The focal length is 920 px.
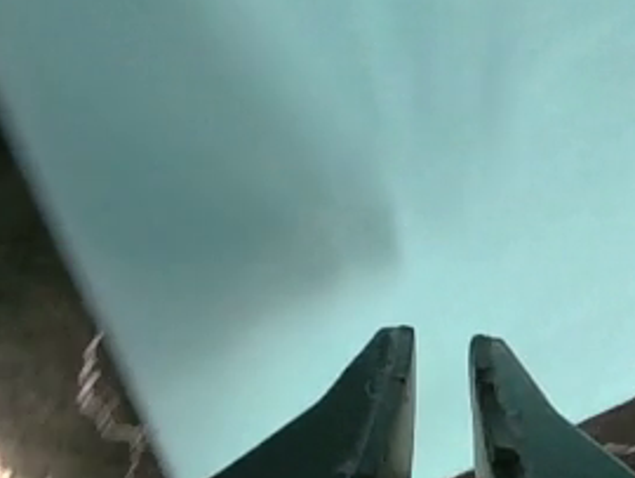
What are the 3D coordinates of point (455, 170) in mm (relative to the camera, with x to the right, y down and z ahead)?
(24, -12, 155)

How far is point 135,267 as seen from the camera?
149 millimetres

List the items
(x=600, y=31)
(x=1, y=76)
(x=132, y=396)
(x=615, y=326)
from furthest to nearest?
(x=615, y=326) → (x=132, y=396) → (x=600, y=31) → (x=1, y=76)

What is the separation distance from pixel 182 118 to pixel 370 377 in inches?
1.78

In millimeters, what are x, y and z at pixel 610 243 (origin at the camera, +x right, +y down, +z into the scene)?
(60, 1, 181)

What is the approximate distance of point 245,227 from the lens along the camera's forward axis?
0.490 ft

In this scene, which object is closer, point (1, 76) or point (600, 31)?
point (1, 76)

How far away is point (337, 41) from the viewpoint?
134 millimetres

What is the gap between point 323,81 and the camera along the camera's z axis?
13.6cm

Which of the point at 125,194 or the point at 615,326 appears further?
the point at 615,326

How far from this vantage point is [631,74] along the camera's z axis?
157 mm

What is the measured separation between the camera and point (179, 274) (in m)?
0.152

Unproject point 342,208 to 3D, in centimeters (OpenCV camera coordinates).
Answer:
(0.4, -0.5, 15.3)

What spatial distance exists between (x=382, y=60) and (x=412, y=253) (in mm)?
40

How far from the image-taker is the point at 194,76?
129mm

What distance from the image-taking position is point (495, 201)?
16.3cm

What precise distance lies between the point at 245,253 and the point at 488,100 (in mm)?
47

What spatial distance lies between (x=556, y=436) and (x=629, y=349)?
0.121m

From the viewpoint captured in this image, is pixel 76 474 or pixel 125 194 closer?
pixel 125 194

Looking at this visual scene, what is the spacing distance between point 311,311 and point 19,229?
0.050m

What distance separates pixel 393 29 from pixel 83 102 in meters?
0.045

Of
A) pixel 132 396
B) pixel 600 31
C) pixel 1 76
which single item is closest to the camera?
pixel 1 76

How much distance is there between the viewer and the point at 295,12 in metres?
0.129
